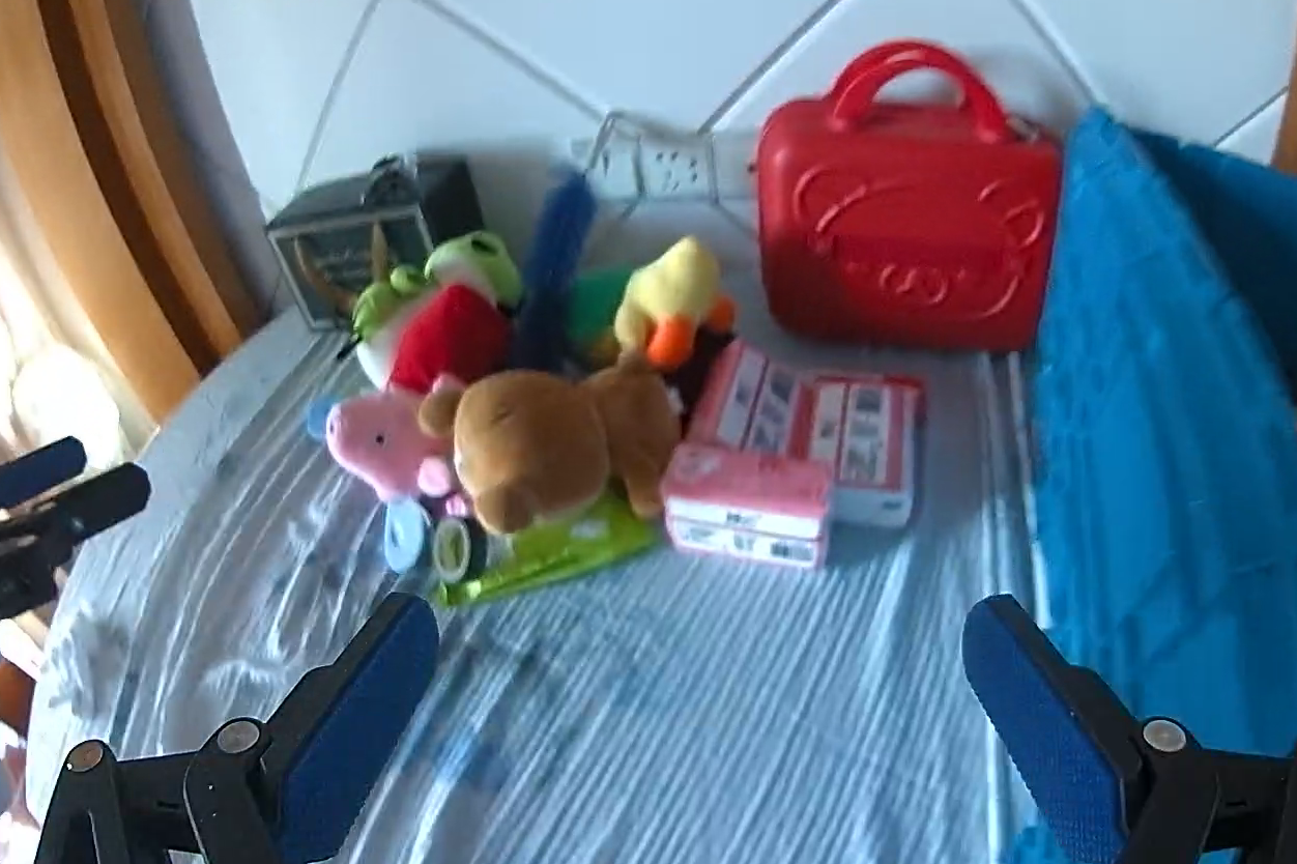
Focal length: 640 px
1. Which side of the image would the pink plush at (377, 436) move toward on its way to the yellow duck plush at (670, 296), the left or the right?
right
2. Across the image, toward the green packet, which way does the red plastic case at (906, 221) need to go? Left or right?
left
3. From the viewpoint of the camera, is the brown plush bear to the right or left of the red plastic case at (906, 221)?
left
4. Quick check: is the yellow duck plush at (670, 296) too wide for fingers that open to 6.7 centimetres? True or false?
true
